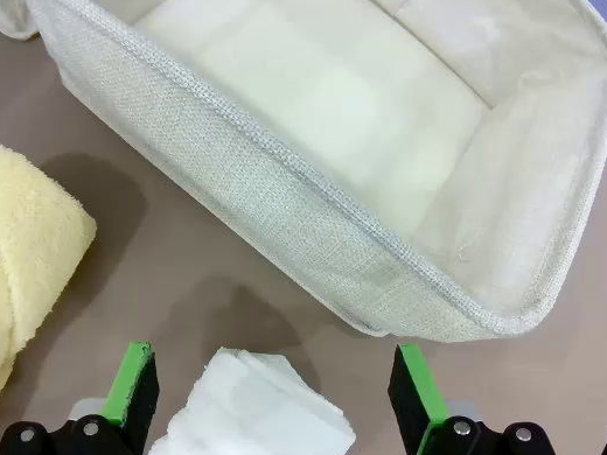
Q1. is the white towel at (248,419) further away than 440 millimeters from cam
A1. no

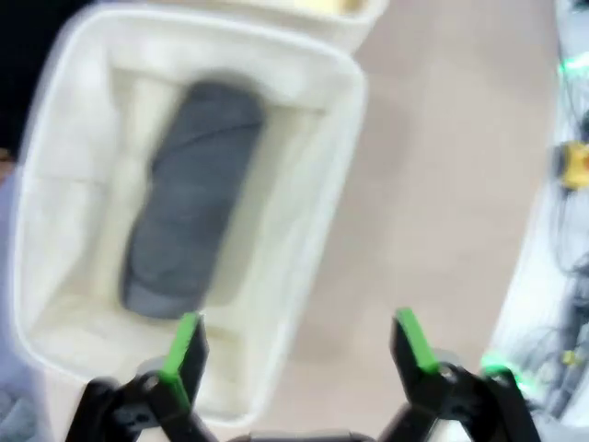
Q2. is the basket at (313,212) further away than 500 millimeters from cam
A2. no

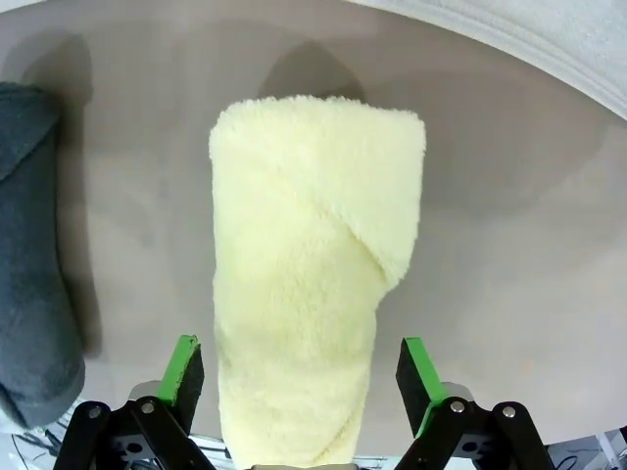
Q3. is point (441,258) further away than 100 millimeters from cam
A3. yes

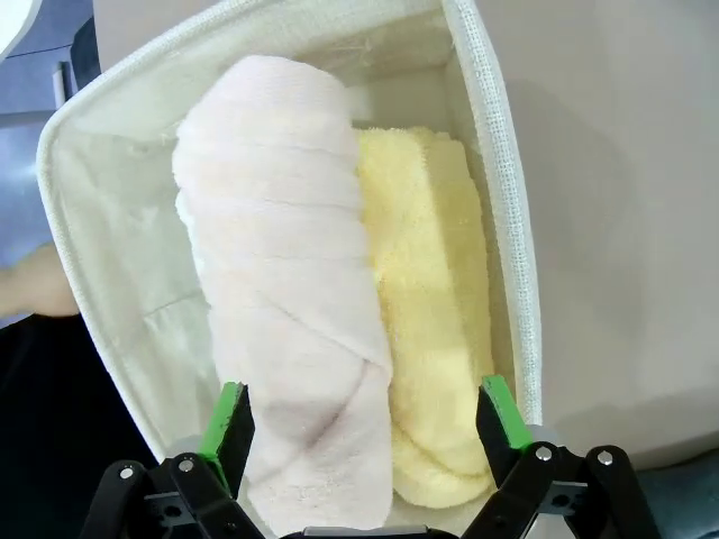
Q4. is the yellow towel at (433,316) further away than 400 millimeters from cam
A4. no

